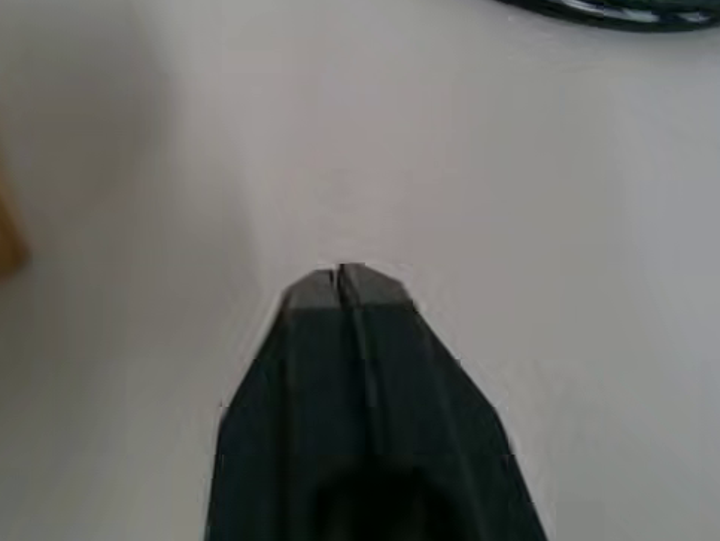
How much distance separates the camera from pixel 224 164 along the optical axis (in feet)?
0.606

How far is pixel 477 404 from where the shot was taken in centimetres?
6.7

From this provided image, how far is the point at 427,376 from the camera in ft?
0.219

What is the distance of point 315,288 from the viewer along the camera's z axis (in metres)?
0.080

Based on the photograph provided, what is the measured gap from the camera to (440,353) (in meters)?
0.072

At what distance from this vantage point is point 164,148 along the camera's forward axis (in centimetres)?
18.4

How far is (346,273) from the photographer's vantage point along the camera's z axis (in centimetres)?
8.3

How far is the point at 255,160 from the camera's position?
0.617ft

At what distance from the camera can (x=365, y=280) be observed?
80 mm
